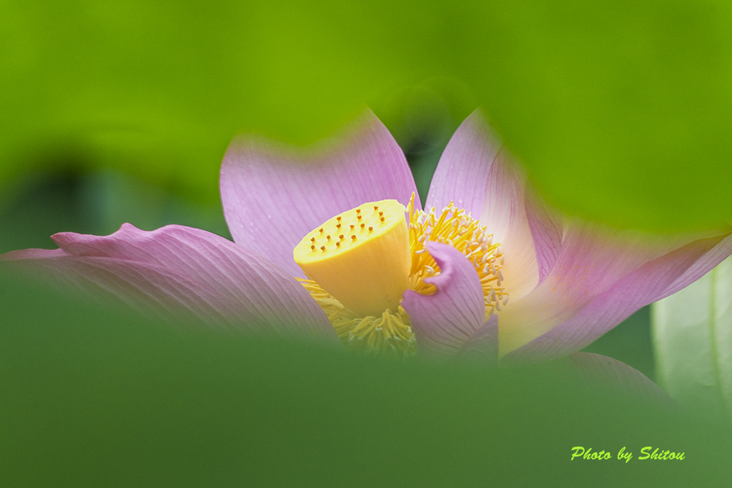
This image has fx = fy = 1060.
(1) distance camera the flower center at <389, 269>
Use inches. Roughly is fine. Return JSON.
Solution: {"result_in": 12}
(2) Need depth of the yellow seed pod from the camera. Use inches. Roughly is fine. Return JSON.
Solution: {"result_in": 11}
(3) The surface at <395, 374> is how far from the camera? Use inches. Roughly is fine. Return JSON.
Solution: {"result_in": 6}
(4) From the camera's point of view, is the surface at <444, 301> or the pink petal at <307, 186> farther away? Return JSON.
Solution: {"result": "pink petal at <307, 186>"}
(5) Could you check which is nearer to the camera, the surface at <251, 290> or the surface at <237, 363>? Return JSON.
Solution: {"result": "surface at <237, 363>"}
